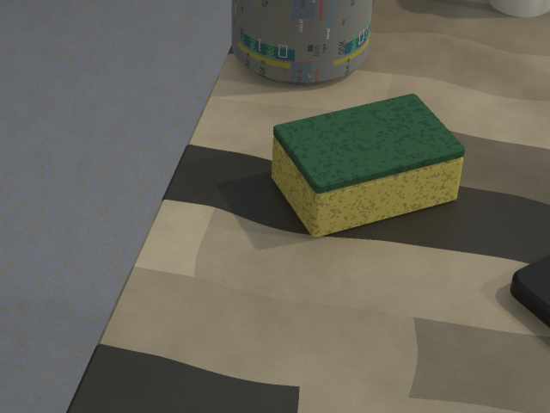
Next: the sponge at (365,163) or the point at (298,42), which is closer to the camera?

the sponge at (365,163)

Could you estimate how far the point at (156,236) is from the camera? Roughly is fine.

59 centimeters

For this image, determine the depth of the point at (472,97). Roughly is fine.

70 centimeters

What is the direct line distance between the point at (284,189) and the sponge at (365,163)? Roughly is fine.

5 centimeters

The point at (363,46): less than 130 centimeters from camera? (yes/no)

yes

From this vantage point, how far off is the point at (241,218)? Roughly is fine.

61 centimeters

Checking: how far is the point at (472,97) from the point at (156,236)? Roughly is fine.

23 centimeters

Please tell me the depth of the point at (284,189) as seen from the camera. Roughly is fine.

62 centimeters

